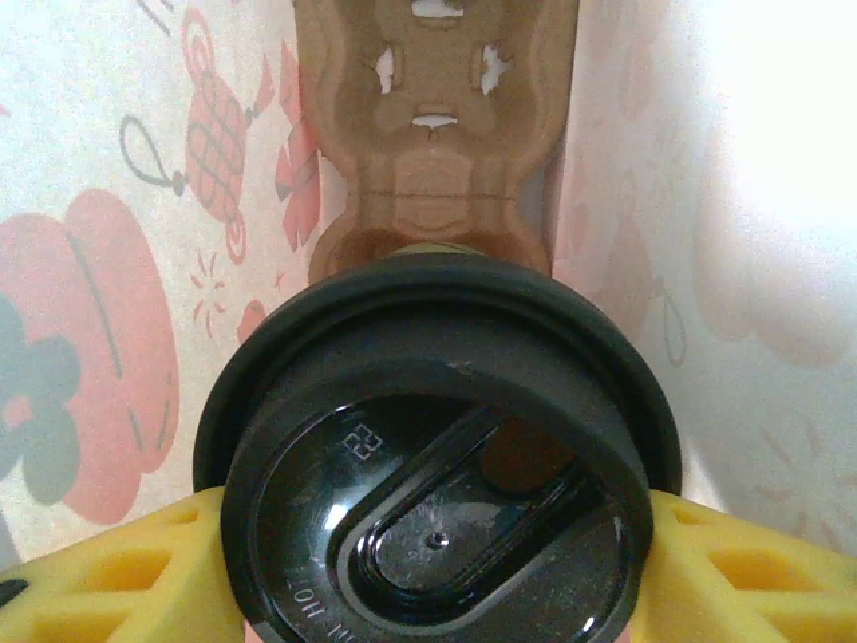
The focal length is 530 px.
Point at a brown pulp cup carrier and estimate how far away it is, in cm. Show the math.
Pixel: (423, 184)
Opposite edges: (319, 141), (556, 141)
Span in the image = 556 - 319 = 237 px
Real span ≈ 9.9 cm
Distance = focal length × real span / span in the image = 530 × 9.9 / 237 = 22.1 cm
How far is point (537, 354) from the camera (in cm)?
7.8
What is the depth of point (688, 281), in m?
0.112
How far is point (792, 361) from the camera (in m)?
0.080
